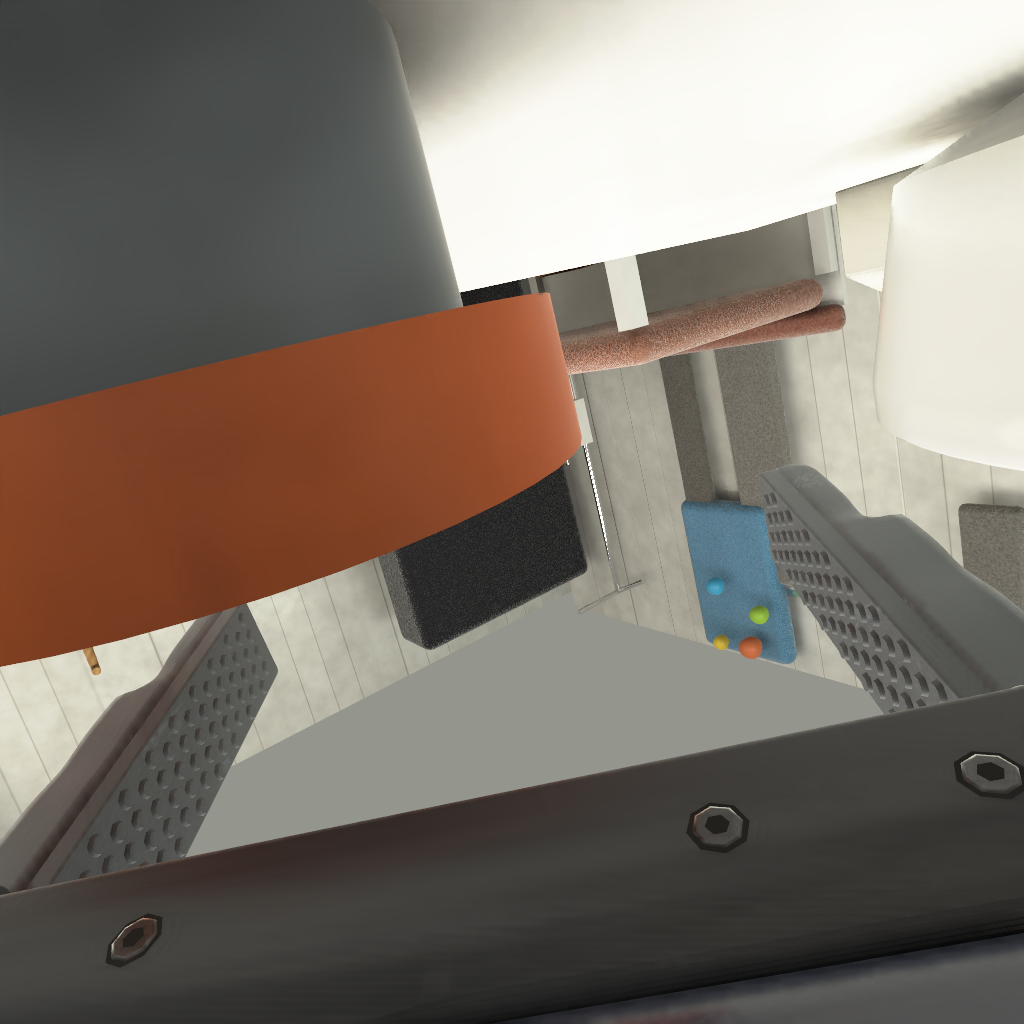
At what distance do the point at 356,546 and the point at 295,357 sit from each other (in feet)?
0.057

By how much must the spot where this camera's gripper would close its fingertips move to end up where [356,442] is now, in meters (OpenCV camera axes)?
(-0.012, -0.020, -0.090)

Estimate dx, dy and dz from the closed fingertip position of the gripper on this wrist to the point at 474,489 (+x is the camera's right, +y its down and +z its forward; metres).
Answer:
(-0.002, -0.016, -0.082)

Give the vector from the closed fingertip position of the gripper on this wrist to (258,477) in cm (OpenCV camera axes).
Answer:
(-2.0, -1.7, -9.4)

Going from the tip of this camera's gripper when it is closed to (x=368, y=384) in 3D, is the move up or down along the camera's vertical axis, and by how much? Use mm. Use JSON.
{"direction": "up", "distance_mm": 25}

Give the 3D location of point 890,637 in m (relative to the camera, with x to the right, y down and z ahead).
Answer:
(0.050, 0.017, 0.096)

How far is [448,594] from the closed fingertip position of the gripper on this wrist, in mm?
3614

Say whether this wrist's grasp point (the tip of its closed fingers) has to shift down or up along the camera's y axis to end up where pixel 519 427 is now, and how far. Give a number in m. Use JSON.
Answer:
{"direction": "up", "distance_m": 0.023}

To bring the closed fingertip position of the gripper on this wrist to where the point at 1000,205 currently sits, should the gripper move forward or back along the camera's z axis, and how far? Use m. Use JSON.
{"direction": "forward", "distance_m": 0.097}

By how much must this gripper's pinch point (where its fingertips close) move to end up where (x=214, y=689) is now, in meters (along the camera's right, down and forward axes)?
(-0.054, 0.019, -0.019)

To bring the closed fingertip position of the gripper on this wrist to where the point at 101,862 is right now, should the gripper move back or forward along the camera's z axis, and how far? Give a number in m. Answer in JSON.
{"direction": "back", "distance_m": 0.055}

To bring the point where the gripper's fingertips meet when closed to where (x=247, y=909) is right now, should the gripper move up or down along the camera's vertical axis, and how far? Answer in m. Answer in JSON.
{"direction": "down", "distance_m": 0.020}

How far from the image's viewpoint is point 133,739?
11.7 centimetres

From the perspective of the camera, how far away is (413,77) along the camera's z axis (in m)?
0.110

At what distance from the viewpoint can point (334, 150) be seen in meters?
0.076

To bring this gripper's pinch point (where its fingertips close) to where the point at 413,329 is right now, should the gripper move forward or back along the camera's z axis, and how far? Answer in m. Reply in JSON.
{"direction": "back", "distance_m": 0.088}

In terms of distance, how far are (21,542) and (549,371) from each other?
56 millimetres

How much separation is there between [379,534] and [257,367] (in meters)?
0.018

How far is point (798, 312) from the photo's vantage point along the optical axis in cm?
205.5

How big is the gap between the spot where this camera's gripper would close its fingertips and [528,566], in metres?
3.858
